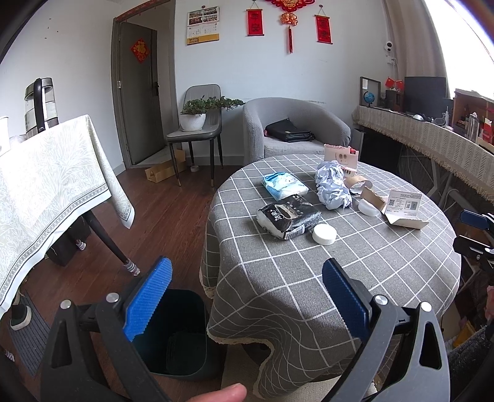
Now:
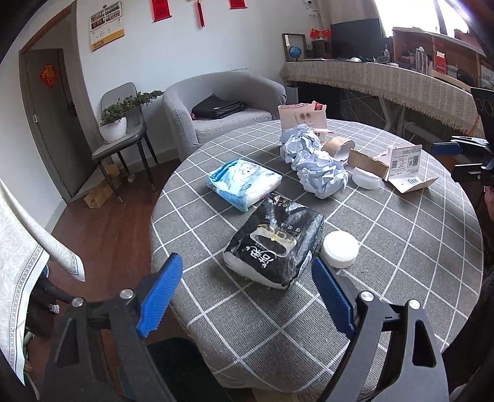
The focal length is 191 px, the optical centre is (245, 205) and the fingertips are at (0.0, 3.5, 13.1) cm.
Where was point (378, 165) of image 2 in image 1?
[377, 200]
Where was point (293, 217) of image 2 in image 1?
[302, 207]
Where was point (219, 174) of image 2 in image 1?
[270, 177]
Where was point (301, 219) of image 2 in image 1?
[306, 210]
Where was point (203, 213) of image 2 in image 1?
[253, 195]
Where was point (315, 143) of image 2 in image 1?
[338, 175]
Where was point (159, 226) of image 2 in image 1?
[223, 194]
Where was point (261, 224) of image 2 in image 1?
[283, 204]
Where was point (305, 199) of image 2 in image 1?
[318, 206]
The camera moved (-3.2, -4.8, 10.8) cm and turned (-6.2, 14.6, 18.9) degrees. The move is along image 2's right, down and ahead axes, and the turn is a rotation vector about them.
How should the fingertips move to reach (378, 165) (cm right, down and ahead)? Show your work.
Same point in image 1: (377, 200)
Lens distortion: large, but it mostly cancels out here
Without the rotation = (377, 200) rotated by (6.2, -14.6, -18.9) degrees = (306, 151)
Parallax in x = 306 - 378 = -72 px
Pixels from centre = 306 - 245 = 61 px
Depth = (focal length · move right - pixels from centre · move ahead) / parallax = (191 · (-3.2) - 61 · 10.8) / (-72) = (-611.2 - 658.8) / (-72) = -1270 / (-72) = 17.6 cm
Right of the camera ≈ 15.2 cm
Down from the camera ≈ -4.6 cm
Offset = (right, down, depth) - fingertips = (15.2, -4.6, 17.6) - (0.0, 3.5, 13.1) = (15.2, -8.1, 4.5) cm
Between the fingers? no
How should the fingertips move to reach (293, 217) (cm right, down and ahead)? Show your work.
Same point in image 1: (302, 207)
Lens distortion: small
Without the rotation = (302, 207) rotated by (6.2, -14.6, -18.9) degrees = (247, 177)
Parallax in x = 247 - 293 = -46 px
Pixels from centre = 247 - 245 = 2 px
Depth = (focal length · move right - pixels from centre · move ahead) / parallax = (191 · (-3.2) - 2 · 10.8) / (-46) = (-611.2 - 21.6) / (-46) = -632.8 / (-46) = 13.8 cm
Right of the camera = (x - centre x) · depth / focal length = (293 - 245) · 13.8 / 191 = 3.5 cm
Down from the camera = (y - centre y) · depth / focal length = (217 - 205) · 13.8 / 191 = 0.9 cm
Offset = (right, down, depth) - fingertips = (3.5, 0.9, 13.8) - (0.0, 3.5, 13.1) = (3.5, -2.6, 0.7) cm
Between the fingers? no
